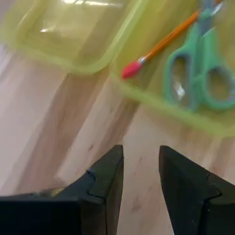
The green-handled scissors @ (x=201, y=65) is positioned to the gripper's right.
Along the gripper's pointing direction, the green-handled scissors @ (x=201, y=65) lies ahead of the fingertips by 12.7 centimetres.
